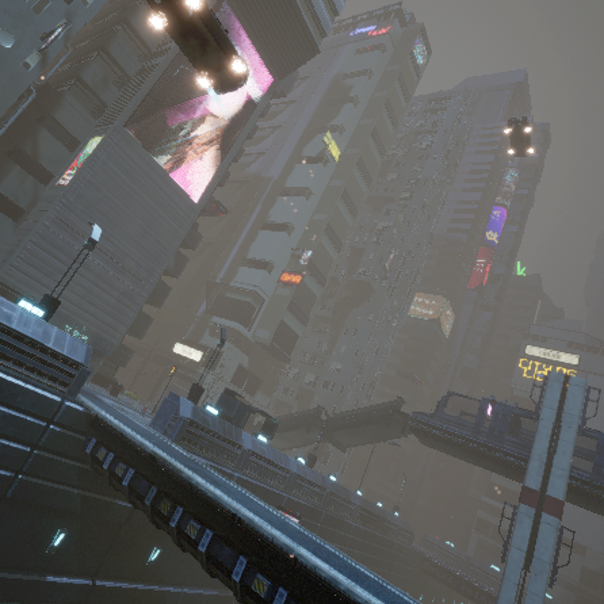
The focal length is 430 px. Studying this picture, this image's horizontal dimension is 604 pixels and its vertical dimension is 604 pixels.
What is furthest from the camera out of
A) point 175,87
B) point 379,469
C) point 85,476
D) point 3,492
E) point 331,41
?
point 379,469

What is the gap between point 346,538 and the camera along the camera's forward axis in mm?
37837

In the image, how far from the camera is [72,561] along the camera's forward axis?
1769cm

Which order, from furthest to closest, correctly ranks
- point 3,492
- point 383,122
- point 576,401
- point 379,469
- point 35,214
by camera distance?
point 379,469 > point 383,122 > point 576,401 > point 35,214 > point 3,492

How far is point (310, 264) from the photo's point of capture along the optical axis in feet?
186

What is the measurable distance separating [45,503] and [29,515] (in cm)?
65

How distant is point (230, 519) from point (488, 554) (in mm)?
90873

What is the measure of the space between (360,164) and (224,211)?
27484mm

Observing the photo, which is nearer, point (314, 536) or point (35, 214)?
point (314, 536)

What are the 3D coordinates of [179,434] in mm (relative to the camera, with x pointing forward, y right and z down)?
(21488, -6119, 6435)

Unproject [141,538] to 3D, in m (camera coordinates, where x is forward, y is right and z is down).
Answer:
(20.45, -7.53, 10.88)

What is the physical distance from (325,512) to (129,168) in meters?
28.7

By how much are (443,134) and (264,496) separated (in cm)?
7384

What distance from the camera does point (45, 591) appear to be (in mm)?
16731

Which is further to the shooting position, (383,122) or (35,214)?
(383,122)

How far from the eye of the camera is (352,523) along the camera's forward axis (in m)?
38.6

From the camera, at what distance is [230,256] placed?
58517 mm

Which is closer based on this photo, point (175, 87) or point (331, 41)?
point (175, 87)

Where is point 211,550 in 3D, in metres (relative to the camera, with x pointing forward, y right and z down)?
(12.47, -2.56, 6.82)

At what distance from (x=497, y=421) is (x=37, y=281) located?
3285 cm

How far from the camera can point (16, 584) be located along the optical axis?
15745 mm

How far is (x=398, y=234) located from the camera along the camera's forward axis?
73770mm

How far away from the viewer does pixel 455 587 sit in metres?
52.7
